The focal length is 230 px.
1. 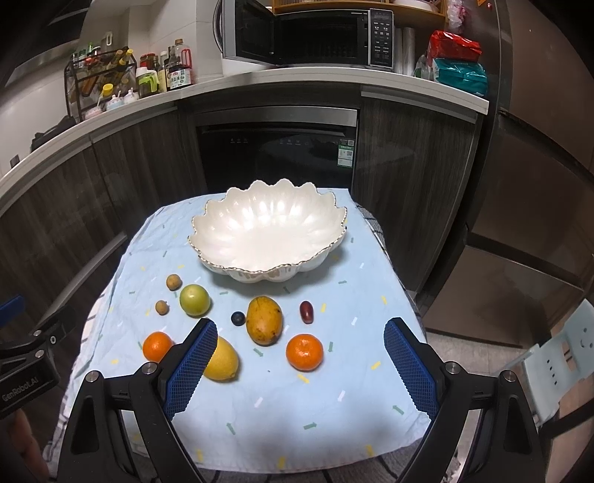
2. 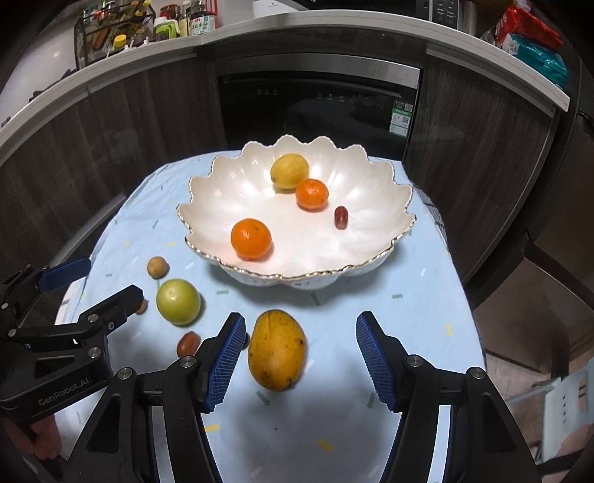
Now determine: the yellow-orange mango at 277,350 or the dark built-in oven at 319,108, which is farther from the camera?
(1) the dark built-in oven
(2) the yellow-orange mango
(1) the dark built-in oven
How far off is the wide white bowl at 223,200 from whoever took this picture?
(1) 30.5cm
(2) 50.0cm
(1) 30.5cm
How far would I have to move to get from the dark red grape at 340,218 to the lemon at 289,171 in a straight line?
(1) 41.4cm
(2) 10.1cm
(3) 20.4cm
(2) 10.1cm
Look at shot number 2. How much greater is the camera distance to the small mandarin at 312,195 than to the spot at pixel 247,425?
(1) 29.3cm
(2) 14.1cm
(2) 14.1cm
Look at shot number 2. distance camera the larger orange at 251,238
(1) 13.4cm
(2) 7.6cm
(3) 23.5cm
(3) 23.5cm
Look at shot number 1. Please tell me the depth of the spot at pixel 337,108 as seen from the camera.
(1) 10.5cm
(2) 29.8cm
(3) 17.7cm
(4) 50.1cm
(4) 50.1cm
